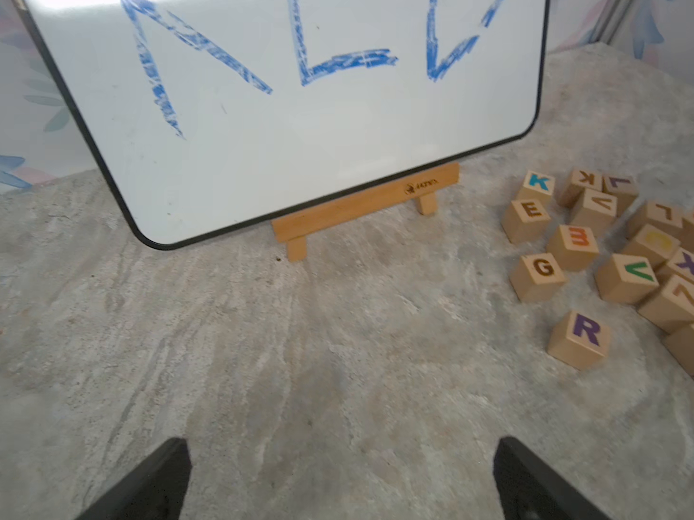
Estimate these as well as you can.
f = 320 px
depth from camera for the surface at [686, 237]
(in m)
0.324 metres
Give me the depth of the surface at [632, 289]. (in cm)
28.4 centimetres
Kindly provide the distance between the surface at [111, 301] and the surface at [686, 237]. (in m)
0.569 metres
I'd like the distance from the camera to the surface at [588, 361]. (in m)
0.252 metres
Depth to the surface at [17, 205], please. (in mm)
384 millimetres
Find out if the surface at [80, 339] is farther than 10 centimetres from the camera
Yes
